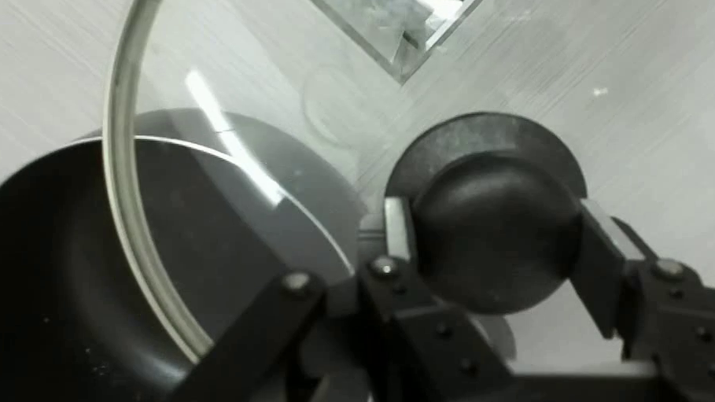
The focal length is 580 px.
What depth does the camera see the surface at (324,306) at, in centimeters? ~11.6 cm
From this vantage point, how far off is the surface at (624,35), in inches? ~13.3 in
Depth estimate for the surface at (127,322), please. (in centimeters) ~44.6 cm
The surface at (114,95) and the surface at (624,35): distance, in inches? ~11.4 in
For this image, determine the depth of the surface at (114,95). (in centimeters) ~20.0 cm
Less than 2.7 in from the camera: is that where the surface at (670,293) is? nope
